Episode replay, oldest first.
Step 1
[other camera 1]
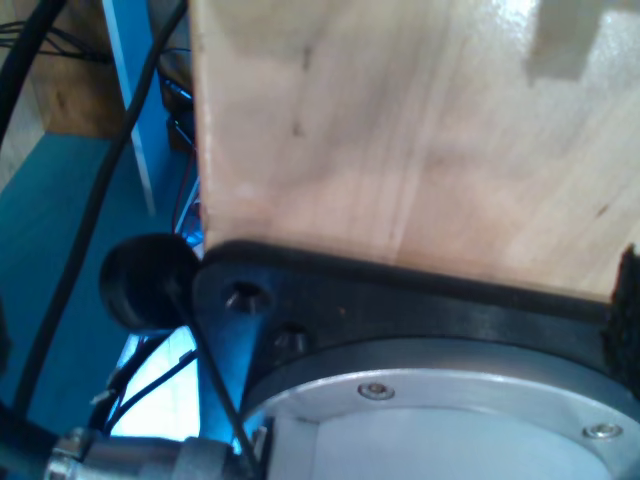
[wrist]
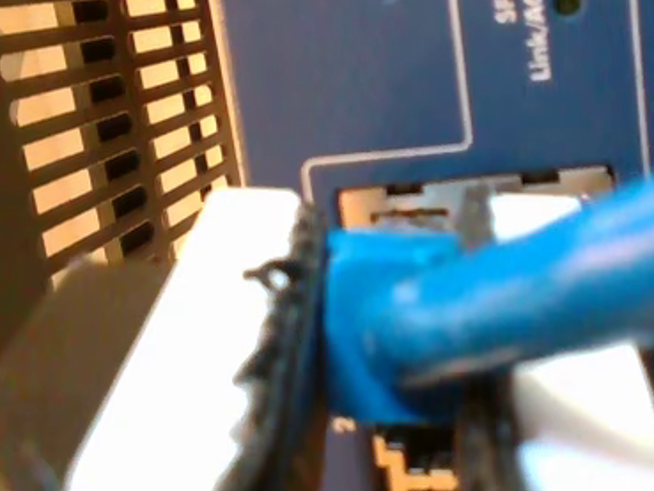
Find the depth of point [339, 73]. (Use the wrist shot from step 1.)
~3.9 in

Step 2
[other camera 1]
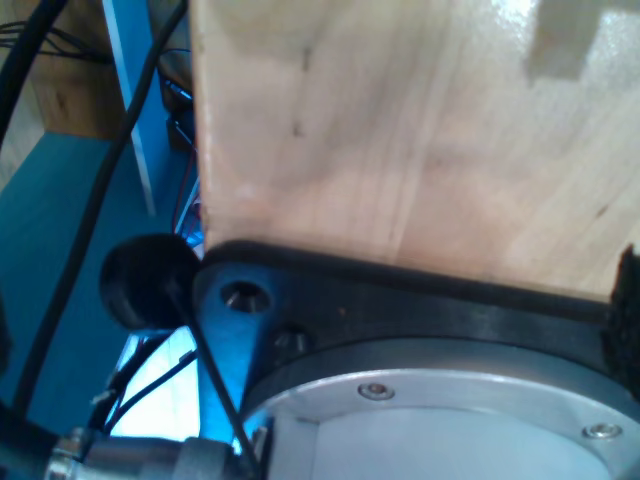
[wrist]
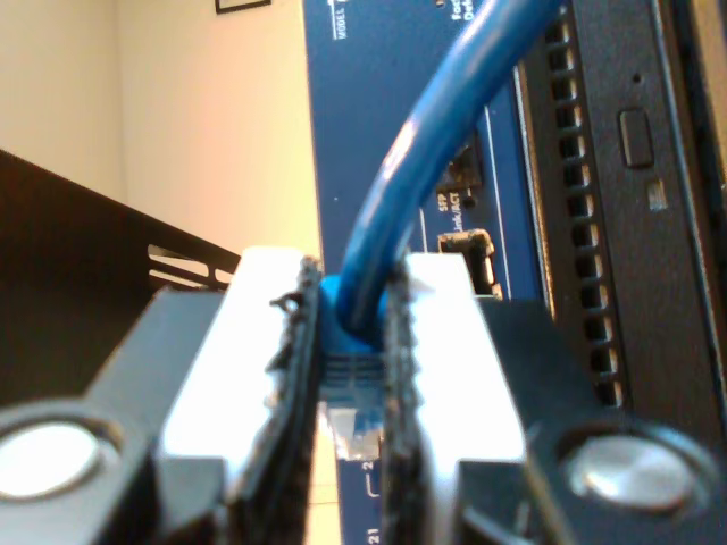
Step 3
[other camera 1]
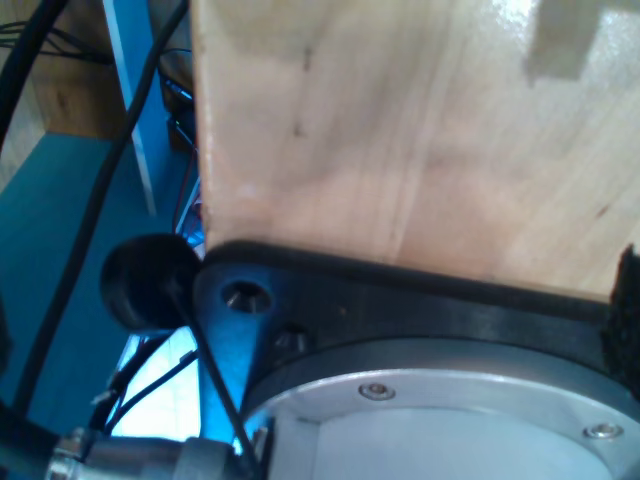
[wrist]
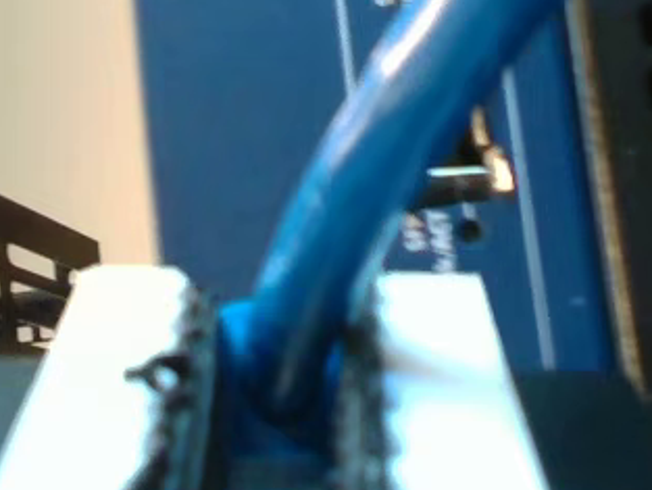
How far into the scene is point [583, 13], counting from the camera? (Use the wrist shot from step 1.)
~3.6 in

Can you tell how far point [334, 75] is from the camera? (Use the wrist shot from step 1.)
~3.9 in

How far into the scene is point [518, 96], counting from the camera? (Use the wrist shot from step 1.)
~3.8 in

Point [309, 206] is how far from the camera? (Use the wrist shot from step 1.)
~4.0 in

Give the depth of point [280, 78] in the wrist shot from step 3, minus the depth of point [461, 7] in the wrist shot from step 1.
1.4 in

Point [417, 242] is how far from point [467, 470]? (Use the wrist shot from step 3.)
~2.0 in

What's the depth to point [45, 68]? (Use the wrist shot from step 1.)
~14.8 in

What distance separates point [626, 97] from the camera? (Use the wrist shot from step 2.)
~5.0 in

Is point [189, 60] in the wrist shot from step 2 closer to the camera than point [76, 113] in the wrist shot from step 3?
nope

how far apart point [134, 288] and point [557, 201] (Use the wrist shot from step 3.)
~1.7 in

